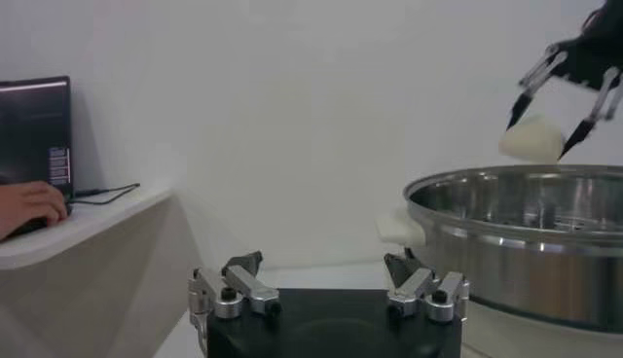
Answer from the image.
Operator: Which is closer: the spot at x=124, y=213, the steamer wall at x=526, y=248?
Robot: The steamer wall at x=526, y=248.
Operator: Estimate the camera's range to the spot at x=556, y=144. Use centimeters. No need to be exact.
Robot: 37 cm.
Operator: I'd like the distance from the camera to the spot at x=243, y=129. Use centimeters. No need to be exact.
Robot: 67 cm.
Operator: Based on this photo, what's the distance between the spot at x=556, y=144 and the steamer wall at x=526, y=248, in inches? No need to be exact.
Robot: 8 in.
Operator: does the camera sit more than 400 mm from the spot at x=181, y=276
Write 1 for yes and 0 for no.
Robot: 1
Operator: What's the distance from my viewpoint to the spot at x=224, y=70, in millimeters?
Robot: 653 mm.
